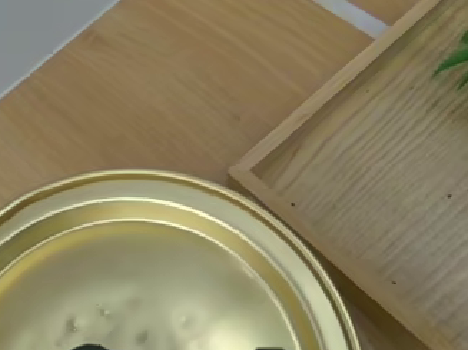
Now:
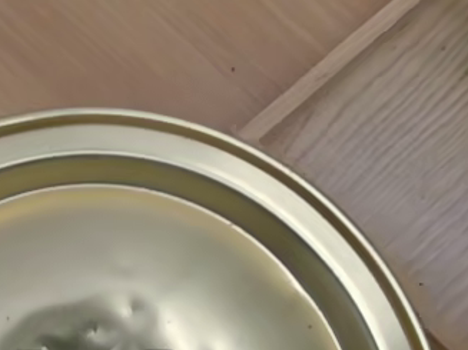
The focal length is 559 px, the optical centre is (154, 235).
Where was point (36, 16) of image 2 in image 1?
[77, 86]
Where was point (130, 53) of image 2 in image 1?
[152, 110]
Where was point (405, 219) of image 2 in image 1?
[380, 229]
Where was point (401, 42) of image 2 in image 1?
[374, 85]
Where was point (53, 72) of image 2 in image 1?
[90, 128]
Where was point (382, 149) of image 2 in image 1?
[359, 173]
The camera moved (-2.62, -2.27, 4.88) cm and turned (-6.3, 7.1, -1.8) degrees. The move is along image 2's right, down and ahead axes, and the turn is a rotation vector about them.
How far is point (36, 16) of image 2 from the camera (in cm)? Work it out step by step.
In image 1: (77, 86)
Lens distortion: small
Without the rotation = (77, 86) rotated by (6.3, -7.1, 1.8) degrees = (7, 9)
Disparity in x = 7 − 36 = -29 px
Pixels from centre = 7 − 154 = -147 px
Depth = (focal length × move right − pixels from centre × move ahead) ÷ disparity = (559 × (-2.62) − (-147) × 4.88) ÷ (-29) = (-1464.58 − (-717.36)) ÷ (-29) = -747.22 ÷ (-29) = 25.8 cm
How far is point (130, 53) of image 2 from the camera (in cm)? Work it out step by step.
In image 1: (152, 110)
Lens distortion: small
Without the rotation = (152, 110) rotated by (6.3, -7.1, 1.8) degrees = (86, 41)
Disparity in x = 86 − 130 = -44 px
Pixels from centre = 86 − 154 = -68 px
Depth = (focal length × move right − pixels from centre × move ahead) ÷ disparity = (559 × (-2.62) − (-68) × 4.88) ÷ (-44) = (-1464.58 − (-331.84)) ÷ (-44) = -1132.74 ÷ (-44) = 25.7 cm
